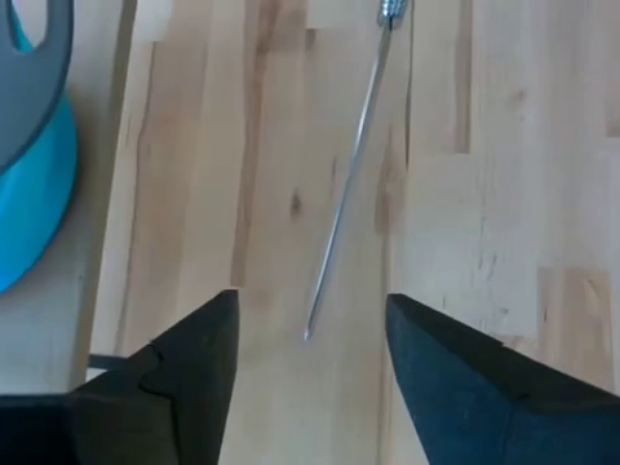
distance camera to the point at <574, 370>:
28.2 cm
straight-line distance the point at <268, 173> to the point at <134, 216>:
12.2 cm
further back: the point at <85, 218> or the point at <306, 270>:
the point at <306, 270>
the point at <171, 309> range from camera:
33.1 cm
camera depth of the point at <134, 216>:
35.0 cm
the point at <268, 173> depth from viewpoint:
33.8 cm
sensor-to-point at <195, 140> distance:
35.4 cm
